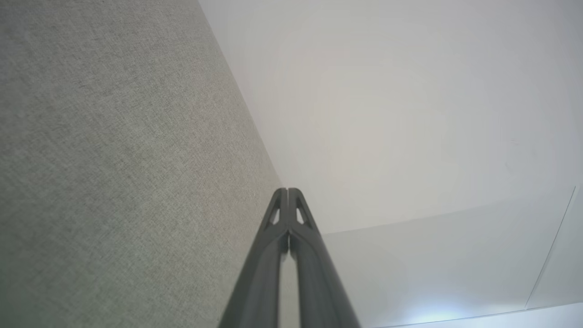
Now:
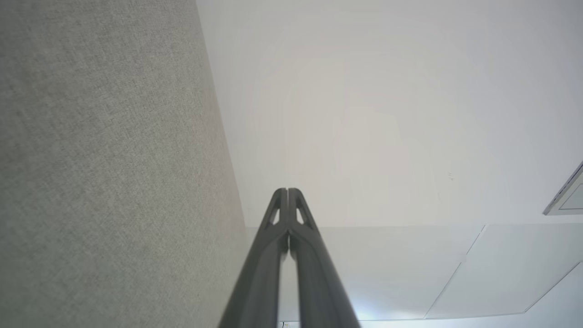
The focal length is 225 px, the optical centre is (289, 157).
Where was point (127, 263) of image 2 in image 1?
[214, 277]
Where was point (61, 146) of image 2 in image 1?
[156, 193]
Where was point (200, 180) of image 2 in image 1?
[256, 201]
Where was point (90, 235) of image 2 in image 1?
[186, 256]
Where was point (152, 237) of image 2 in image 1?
[229, 254]
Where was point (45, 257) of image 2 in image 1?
[160, 276]
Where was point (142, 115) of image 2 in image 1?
[203, 157]
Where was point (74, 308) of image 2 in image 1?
[184, 315]
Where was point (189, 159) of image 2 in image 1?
[244, 184]
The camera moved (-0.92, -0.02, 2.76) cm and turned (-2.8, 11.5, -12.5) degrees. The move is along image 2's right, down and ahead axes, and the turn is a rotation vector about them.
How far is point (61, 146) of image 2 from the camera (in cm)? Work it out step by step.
Match in image 1: (156, 193)
Lens distortion: too large to triangulate
Depth ≈ 12.2 cm
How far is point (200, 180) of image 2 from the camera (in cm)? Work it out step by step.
Match in image 1: (256, 201)
Lens distortion: small
Corrected for the turn = (256, 201) rotated by (2.8, -11.5, 12.5) degrees = (200, 178)
Disparity in y = 178 - 180 = -2 px, too small to triangulate
Depth ≈ 28.7 cm
